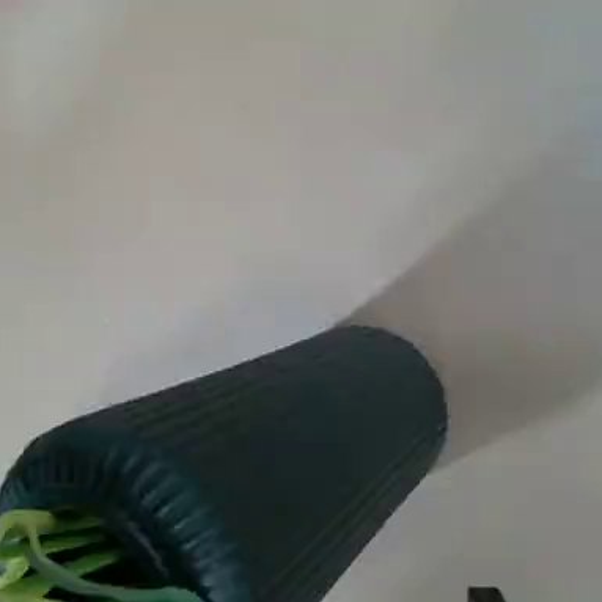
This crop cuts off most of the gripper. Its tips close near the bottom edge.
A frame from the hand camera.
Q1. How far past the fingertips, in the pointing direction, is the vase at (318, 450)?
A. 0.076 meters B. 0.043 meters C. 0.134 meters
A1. B

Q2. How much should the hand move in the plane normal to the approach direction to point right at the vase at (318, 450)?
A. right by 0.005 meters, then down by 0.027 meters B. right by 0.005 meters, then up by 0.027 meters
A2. B

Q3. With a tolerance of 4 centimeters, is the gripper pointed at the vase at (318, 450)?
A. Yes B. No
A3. A

